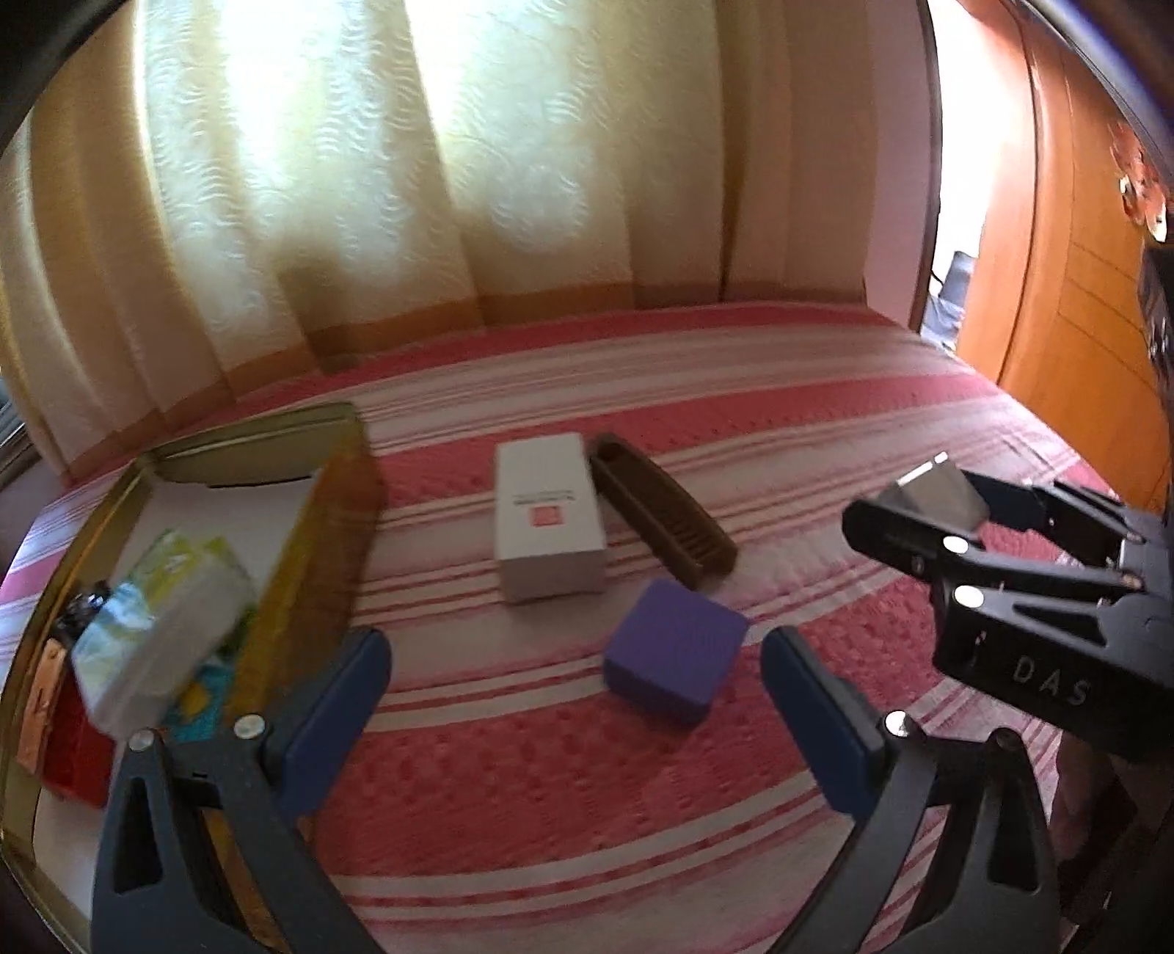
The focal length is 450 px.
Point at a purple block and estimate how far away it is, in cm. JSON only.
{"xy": [676, 661], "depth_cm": 13.0}
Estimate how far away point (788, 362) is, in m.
0.334
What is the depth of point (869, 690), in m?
0.130
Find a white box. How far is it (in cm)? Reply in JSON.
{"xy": [547, 525], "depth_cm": 16.9}
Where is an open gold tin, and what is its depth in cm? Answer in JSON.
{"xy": [323, 544], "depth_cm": 15.3}
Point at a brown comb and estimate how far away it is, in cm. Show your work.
Location: (661, 514)
Edge pixels: (634, 531), (682, 487)
Size in pixels = √((682 − 634)² + (531 − 487)²) = 65 px
Actual size ≈ 2.9 cm
Distance from the camera = focal length × actual size ÷ size in pixels = 450 × 2.9 ÷ 65 = 20.1 cm
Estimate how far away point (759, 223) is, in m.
0.378
